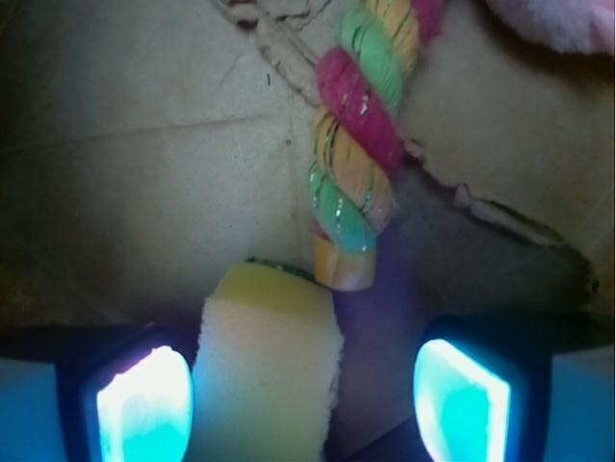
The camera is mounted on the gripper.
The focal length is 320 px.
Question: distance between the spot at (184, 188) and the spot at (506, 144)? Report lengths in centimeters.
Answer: Approx. 8.3 cm

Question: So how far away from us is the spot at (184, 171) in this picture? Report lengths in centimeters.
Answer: Approx. 8.6 cm

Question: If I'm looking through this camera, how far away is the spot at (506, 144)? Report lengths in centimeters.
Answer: Approx. 7.3 cm

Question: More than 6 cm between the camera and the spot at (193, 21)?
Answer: Yes

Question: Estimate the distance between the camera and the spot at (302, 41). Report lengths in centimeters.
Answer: Approx. 7.4 cm

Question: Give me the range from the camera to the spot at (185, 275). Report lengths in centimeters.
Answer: Approx. 9.2 cm

